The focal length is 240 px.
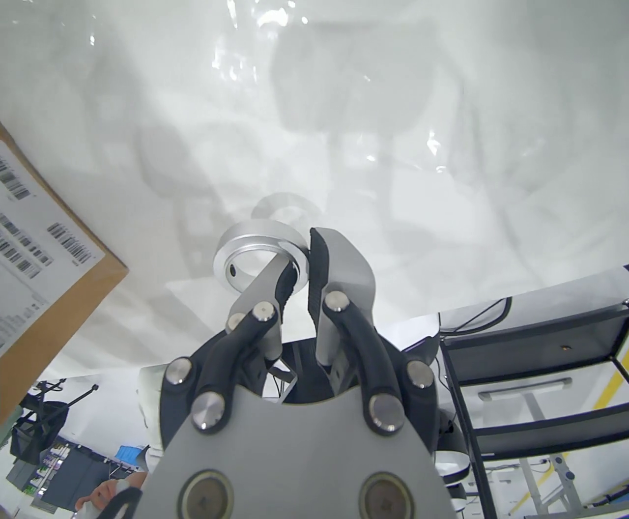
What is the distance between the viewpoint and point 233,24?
0.314 feet

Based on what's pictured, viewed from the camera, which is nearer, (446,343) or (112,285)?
(112,285)

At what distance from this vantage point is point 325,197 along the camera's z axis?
0.141 meters

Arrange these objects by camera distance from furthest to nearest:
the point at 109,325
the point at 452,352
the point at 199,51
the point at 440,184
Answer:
the point at 452,352 → the point at 109,325 → the point at 440,184 → the point at 199,51

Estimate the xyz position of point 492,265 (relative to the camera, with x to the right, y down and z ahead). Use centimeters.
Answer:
(13.2, 1.0, 15.3)

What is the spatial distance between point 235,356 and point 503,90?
0.156m

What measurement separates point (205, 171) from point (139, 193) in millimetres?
54

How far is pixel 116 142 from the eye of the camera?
0.136 metres

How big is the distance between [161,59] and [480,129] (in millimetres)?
157

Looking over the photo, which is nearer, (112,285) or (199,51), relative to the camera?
(199,51)

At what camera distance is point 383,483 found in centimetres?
4.7

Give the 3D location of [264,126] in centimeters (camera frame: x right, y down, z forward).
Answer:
(-1.9, -6.5, 12.1)

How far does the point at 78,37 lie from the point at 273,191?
122 millimetres

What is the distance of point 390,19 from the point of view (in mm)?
88

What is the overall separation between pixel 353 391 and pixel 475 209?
5.07 inches

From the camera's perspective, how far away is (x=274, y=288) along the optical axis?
0.327 feet

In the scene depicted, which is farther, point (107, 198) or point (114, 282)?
point (114, 282)

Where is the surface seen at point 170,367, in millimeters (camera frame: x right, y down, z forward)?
(-40, 36, 71)

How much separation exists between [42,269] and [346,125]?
0.685ft

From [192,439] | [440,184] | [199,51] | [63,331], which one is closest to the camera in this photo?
[192,439]

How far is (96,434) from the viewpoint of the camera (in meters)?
3.145

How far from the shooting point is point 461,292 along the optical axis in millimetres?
170

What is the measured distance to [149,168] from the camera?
0.144 metres
